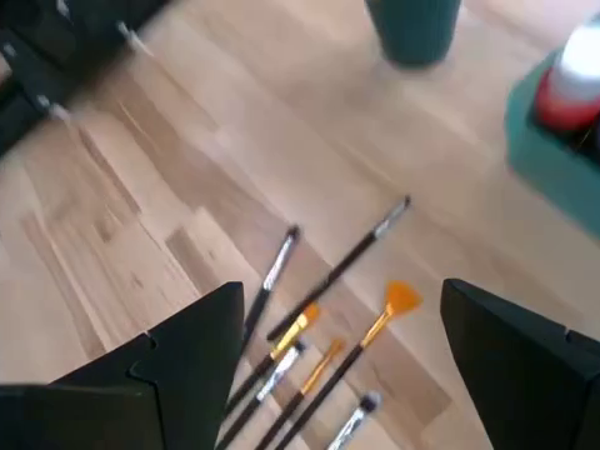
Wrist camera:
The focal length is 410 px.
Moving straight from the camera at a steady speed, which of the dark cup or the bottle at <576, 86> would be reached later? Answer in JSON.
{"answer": "the dark cup"}

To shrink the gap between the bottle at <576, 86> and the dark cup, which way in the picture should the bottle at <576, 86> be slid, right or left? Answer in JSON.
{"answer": "left"}

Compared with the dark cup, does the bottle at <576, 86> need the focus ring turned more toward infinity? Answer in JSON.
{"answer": "no"}

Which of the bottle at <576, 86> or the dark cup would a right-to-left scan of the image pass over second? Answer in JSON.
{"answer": "the dark cup"}

